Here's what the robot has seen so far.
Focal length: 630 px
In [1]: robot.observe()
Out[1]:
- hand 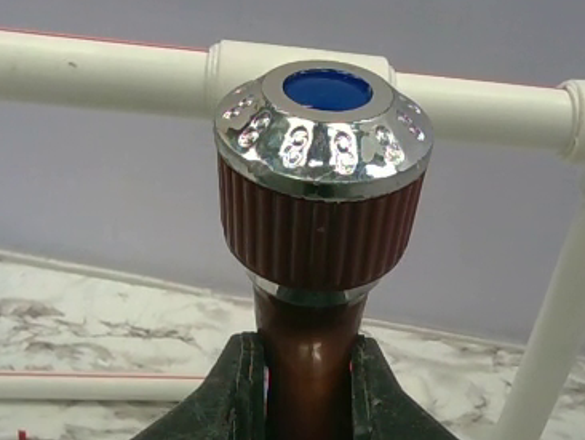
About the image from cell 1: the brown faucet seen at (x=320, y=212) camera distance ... 9.8cm
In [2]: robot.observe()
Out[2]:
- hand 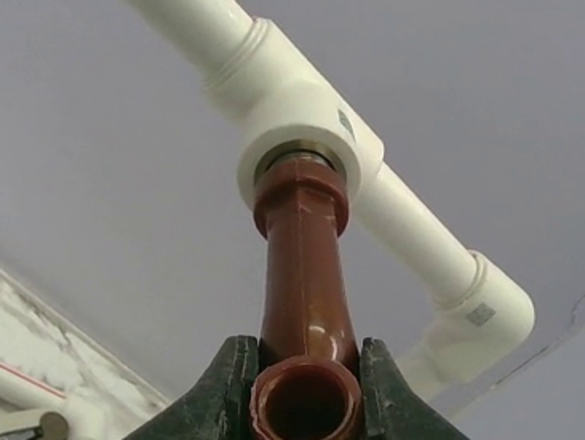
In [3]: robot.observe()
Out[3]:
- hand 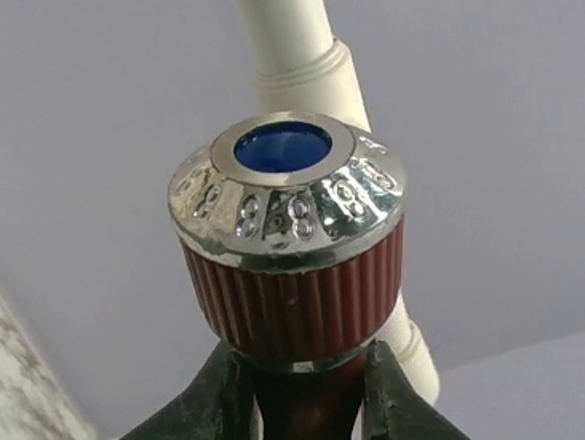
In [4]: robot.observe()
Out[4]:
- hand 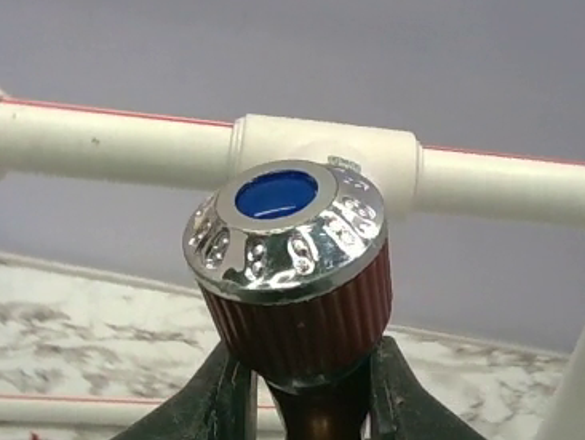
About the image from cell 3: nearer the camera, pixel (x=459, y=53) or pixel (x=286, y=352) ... Pixel (x=286, y=352)
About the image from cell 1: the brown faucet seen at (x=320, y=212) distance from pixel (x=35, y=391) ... 56.7cm
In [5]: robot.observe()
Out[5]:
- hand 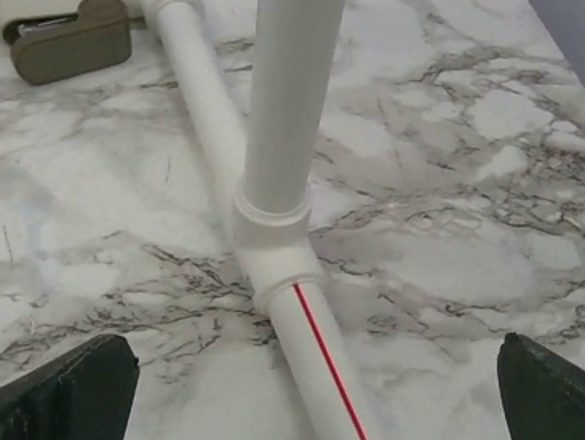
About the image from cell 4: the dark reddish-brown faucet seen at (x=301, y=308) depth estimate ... 10.8cm
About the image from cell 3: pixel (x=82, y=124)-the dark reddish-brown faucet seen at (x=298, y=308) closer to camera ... The dark reddish-brown faucet seen at (x=298, y=308)
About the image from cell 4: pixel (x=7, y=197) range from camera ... 74.3cm
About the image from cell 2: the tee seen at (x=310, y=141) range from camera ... 18.2cm
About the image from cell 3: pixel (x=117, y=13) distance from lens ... 54.8cm
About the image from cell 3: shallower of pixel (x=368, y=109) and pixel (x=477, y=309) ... Pixel (x=368, y=109)
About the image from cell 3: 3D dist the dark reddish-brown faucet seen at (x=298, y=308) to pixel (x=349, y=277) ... 0.9cm
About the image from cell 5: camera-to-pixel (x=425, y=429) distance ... 25.8cm
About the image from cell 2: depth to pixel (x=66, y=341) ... 63.5cm
